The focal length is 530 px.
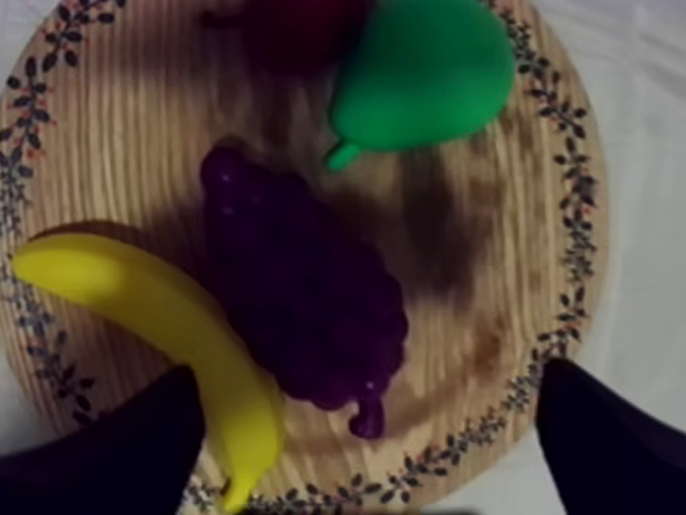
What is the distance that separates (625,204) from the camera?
0.269 metres

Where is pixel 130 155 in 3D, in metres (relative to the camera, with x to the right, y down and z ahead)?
(-0.089, -0.042, 0.208)

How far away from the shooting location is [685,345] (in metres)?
0.298

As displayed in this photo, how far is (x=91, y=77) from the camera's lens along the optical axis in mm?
196

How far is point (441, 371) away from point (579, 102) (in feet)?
0.504

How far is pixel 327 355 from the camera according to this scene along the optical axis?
195 millimetres

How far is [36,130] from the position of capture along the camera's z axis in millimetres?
192

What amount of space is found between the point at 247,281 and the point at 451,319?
0.110 m

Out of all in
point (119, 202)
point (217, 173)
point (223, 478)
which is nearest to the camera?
point (217, 173)

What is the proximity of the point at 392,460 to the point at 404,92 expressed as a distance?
17.3 centimetres

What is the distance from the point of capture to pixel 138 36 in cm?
19.9

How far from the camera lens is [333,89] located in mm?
224

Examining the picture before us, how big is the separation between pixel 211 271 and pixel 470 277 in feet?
0.404

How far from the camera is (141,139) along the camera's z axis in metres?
0.208

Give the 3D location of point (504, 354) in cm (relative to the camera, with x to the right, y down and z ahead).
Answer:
(8.1, 4.9, 25.7)

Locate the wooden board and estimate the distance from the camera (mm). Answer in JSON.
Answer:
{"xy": [464, 260], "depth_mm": 250}

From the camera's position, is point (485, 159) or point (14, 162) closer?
point (14, 162)

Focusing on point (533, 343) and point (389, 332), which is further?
point (533, 343)
